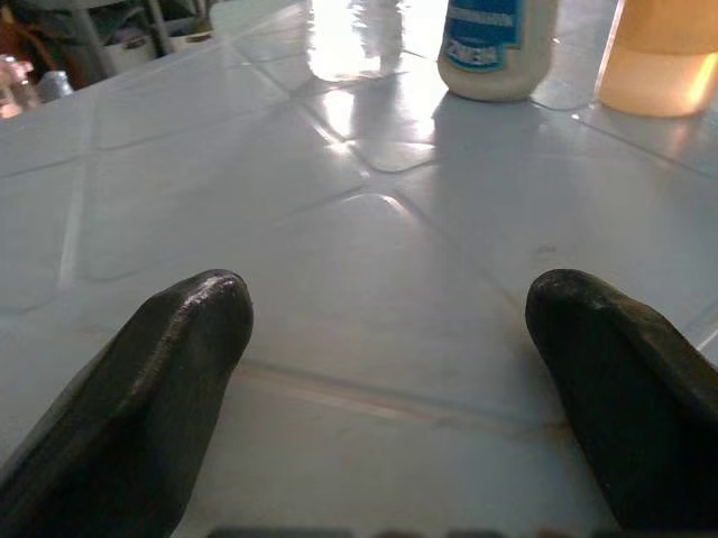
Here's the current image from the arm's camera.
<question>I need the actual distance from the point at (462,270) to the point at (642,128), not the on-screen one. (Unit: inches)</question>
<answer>Roughly 5.3 inches in a straight line.</answer>
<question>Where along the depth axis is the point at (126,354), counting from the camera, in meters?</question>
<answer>I'd say 0.066 meters.</answer>
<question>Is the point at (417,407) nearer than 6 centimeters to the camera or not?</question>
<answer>No.</answer>
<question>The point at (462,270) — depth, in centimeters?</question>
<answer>I'd estimate 13.3 centimeters.</answer>
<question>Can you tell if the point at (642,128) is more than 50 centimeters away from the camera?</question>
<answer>No.</answer>
